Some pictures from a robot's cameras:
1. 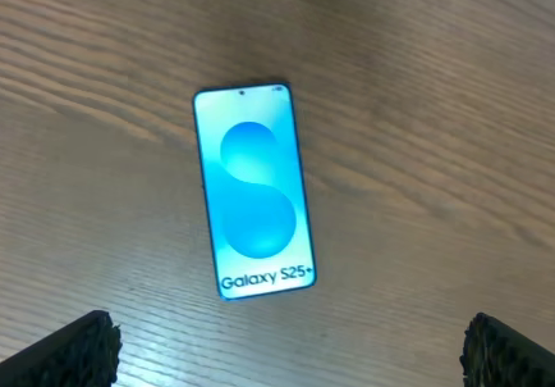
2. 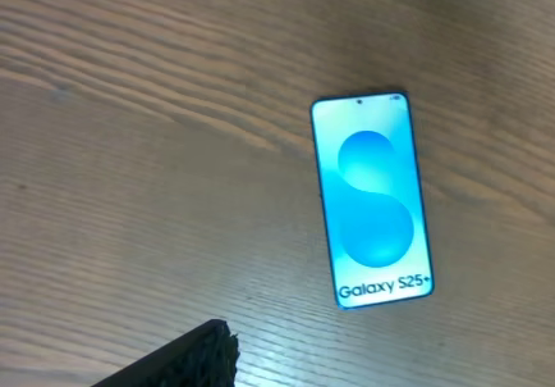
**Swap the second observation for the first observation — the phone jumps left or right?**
left

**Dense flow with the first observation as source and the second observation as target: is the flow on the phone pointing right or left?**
right

